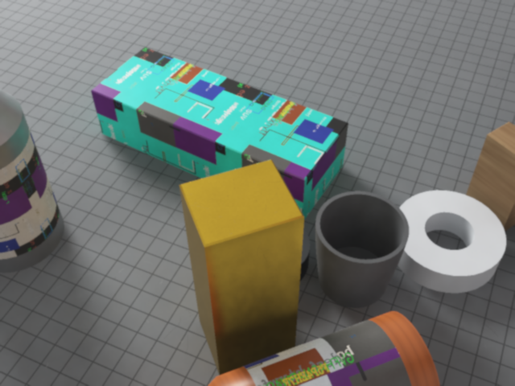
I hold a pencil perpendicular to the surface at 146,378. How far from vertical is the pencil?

0 deg

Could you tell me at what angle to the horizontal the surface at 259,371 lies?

30 deg

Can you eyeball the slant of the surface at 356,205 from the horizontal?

86 deg

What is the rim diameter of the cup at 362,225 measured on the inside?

49 millimetres

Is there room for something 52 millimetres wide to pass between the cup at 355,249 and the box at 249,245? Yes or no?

no

